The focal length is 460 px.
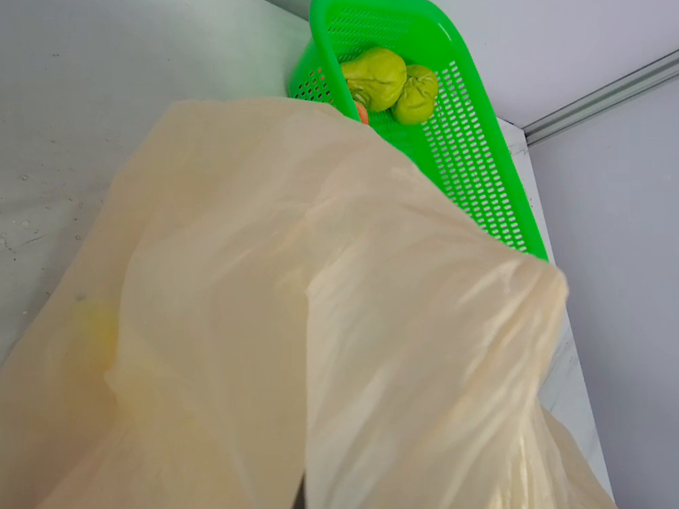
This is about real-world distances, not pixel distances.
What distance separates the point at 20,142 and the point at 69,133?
0.102ft

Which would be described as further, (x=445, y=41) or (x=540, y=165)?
(x=540, y=165)

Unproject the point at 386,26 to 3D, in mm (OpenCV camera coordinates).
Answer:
(52, -241, 502)

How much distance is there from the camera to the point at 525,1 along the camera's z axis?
22.46 inches

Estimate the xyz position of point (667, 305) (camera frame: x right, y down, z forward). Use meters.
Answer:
(0.520, 0.073, 0.737)

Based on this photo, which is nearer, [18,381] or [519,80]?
[18,381]

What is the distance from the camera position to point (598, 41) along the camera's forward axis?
673mm

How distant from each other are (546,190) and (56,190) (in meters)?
0.826

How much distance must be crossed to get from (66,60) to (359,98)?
0.292m

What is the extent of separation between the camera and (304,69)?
434 millimetres

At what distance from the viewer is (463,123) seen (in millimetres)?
570

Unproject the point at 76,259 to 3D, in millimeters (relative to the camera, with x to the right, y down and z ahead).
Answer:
(-176, 2, 307)

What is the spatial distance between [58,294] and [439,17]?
0.477m

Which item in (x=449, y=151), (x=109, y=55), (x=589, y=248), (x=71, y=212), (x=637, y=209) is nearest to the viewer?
(x=71, y=212)

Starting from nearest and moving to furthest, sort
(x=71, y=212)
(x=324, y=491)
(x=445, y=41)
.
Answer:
(x=324, y=491)
(x=71, y=212)
(x=445, y=41)

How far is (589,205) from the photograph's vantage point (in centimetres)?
82.7

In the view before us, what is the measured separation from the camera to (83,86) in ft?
1.105

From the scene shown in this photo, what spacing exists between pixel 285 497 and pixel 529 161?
844mm

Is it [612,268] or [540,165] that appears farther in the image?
[540,165]

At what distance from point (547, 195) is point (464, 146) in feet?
1.276

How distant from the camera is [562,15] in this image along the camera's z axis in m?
0.606

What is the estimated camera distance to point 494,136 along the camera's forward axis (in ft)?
1.815

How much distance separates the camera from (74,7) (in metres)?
0.345
